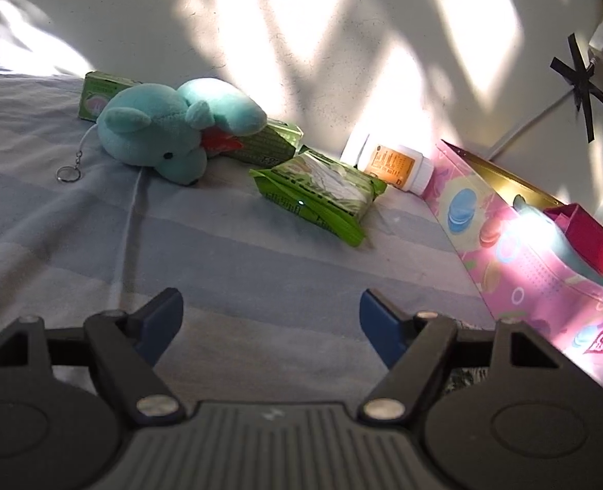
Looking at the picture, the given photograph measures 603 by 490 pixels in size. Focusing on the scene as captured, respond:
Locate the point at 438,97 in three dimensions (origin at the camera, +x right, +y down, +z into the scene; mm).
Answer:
(179, -184, 444)

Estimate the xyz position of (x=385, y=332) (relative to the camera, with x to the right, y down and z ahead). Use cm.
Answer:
(2.7, 2.8, 11.8)

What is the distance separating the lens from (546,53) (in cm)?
41.7

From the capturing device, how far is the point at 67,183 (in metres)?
0.202

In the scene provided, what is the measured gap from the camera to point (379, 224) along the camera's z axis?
0.329 metres

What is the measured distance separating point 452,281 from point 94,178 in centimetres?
27.8

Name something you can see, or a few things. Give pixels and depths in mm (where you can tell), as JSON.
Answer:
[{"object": "long green box", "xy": [270, 140], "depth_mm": 327}, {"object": "green packet", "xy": [321, 189], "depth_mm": 279}, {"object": "orange label", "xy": [399, 169], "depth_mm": 420}, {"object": "teal plush toy", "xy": [162, 133], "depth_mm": 218}, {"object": "keyring", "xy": [69, 174]}, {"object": "red box", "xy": [584, 236], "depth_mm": 339}]

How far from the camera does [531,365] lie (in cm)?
7.8

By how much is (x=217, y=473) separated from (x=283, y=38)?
1.370 feet

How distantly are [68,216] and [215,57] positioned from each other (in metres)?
0.277

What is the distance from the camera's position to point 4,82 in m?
0.276

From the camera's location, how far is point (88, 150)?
0.242 meters

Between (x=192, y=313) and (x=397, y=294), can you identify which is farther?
(x=397, y=294)

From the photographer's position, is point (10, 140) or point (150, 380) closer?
point (150, 380)

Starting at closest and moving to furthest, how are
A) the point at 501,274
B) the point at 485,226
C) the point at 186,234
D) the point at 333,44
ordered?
1. the point at 186,234
2. the point at 501,274
3. the point at 485,226
4. the point at 333,44

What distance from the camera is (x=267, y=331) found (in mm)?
183

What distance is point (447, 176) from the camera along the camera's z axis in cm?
40.7
